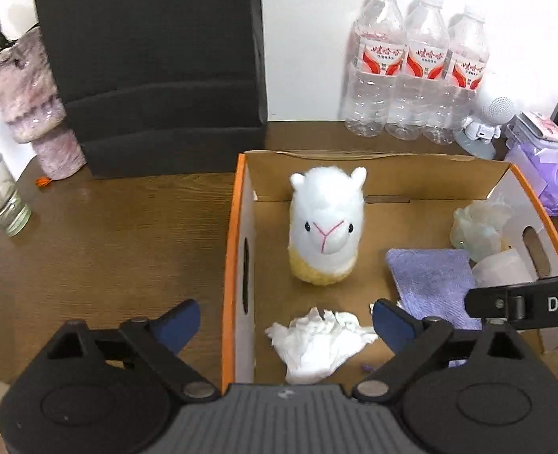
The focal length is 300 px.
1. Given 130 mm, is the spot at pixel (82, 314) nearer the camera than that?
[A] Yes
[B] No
B
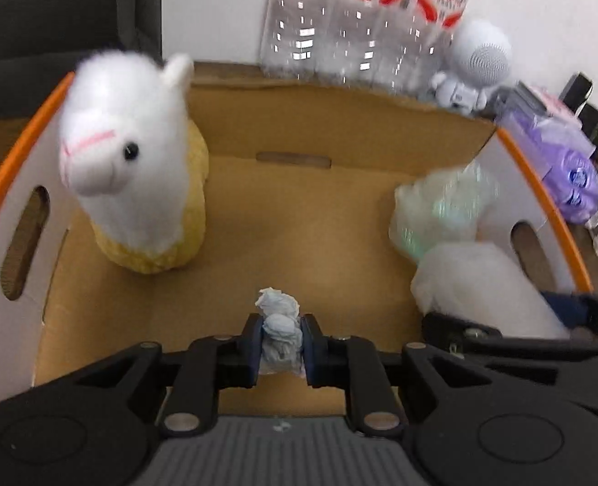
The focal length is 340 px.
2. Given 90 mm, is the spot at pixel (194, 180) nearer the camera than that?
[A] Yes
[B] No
B
